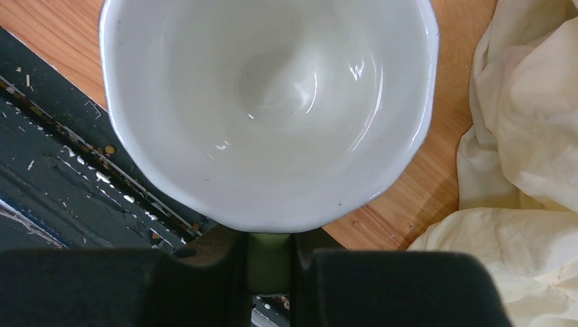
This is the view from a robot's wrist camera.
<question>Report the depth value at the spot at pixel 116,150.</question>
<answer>Around 213 millimetres.</answer>
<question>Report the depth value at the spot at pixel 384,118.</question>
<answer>Around 86 millimetres.</answer>
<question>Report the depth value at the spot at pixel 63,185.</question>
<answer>Around 206 millimetres.</answer>
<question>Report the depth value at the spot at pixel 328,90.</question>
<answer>Around 107 millimetres.</answer>
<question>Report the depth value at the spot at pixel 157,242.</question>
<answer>Around 215 millimetres.</answer>
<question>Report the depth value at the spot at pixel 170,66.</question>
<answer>Around 85 millimetres.</answer>
